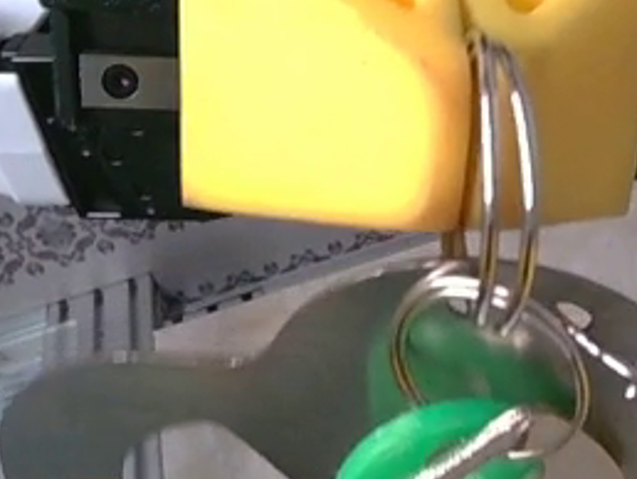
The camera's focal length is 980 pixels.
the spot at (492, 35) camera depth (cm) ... 8.0
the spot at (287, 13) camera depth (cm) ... 8.7
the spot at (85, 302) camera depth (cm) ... 85.5
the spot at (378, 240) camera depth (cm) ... 86.9
